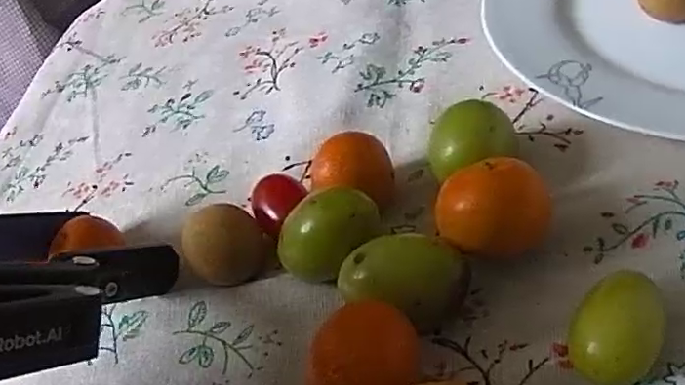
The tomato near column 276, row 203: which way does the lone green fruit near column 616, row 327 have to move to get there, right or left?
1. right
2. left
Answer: 2. left
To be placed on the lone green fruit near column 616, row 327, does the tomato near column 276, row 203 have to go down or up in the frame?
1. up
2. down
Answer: 2. down
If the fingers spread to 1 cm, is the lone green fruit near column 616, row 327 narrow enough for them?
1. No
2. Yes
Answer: 1. No
